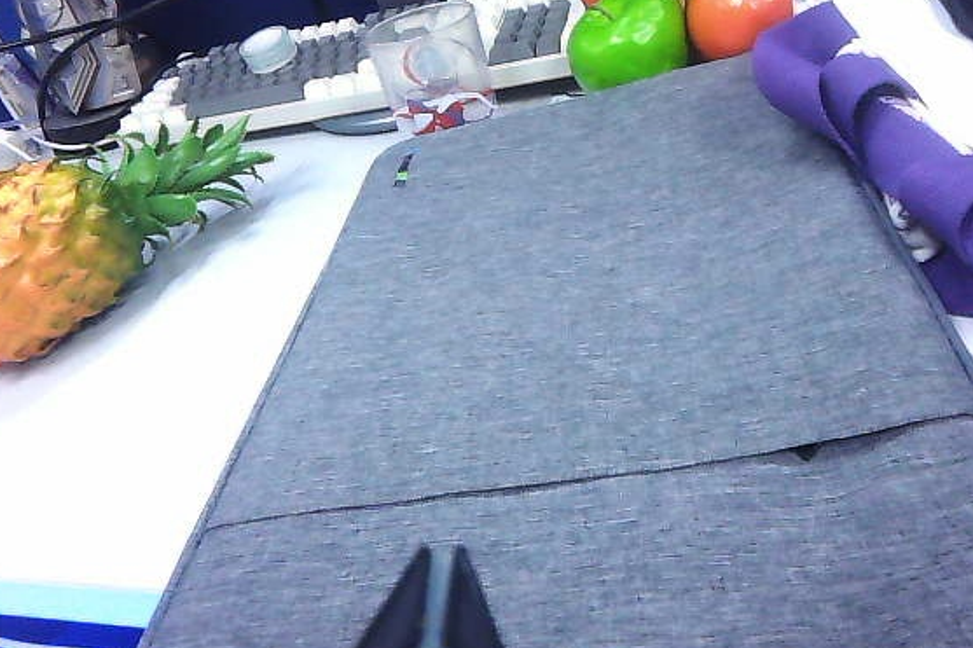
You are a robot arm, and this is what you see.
Figure out the distance from the fingertips to the gray bag at (645, 362). No need to be exact.
Answer: 222 mm
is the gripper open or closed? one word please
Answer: closed
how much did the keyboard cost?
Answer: i can't tell what the keyboard cost from a photo.
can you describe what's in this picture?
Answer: a gray fabric sleeve lies on a white desk, with a pineapple on the left, a keyboard, a clear cup and a green apple at the back, and a purple cloth on the right.
State the lateral offset of the purple cloth at (944, 170) with respect to the gripper tips. No need to be exact.
Answer: right: 164 mm
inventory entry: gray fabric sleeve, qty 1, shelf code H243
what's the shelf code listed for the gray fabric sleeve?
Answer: the shelf code is H243.
